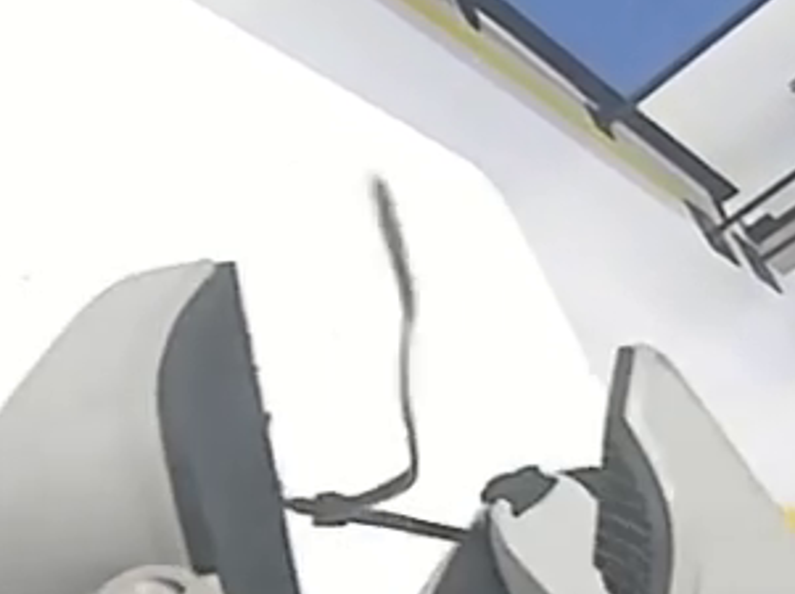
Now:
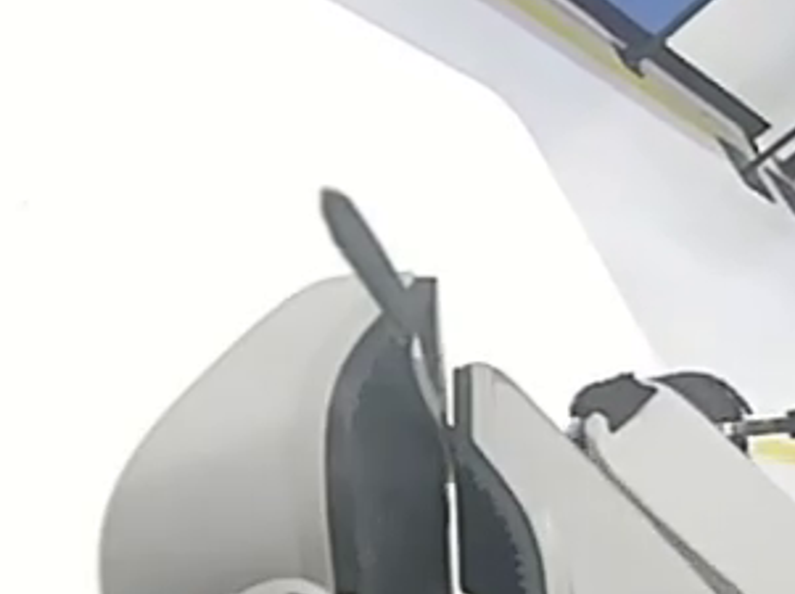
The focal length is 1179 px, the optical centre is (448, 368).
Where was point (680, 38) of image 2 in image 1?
[651, 102]
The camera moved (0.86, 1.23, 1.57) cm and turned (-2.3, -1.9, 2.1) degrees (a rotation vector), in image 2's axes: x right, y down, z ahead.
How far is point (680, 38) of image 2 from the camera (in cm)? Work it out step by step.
Same point in image 1: (651, 102)
Lens distortion: small
Without the rotation = (651, 102) rotated by (2.3, 1.9, -2.1) degrees = (683, 42)
Disparity in y = 42 - 38 = 4 px, too small to triangulate
Depth by eye ≈ 350.3 cm
